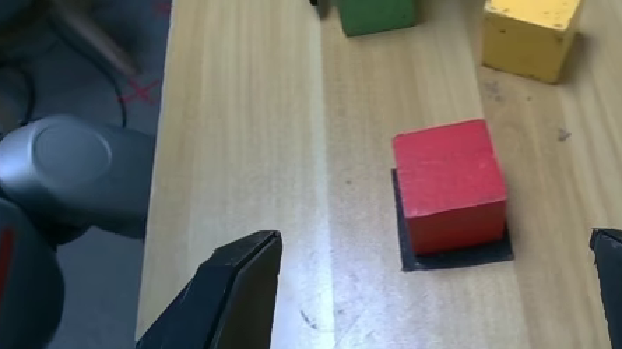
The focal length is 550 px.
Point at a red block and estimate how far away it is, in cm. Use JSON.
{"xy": [453, 194], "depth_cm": 21.2}
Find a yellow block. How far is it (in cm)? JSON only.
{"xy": [534, 4], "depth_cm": 24.9}
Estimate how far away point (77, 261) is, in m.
1.124
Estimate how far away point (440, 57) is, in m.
0.290
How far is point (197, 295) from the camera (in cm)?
9.4
